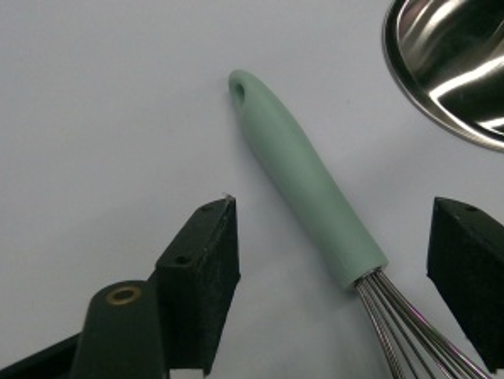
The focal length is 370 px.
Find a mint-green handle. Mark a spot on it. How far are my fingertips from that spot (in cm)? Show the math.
Where the fingertips would meet: pixel (326, 228), depth ≈ 11.4 cm
Mint-green handle: pixel (280, 147), depth ≈ 16.8 cm
Forward = object depth - fingertip depth = 16.8 - 11.4 = 5.4 cm
Right of the fingertips ≈ -1.6 cm
Down from the fingertips ≈ -3.4 cm
Straight-line distance = √(forward² + right² + down²) = √(5.4² + (-1.6)² + (-3.4)²) = 6.6 cm
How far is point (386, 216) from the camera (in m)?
0.180
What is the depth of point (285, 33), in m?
0.224
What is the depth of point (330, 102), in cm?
20.5
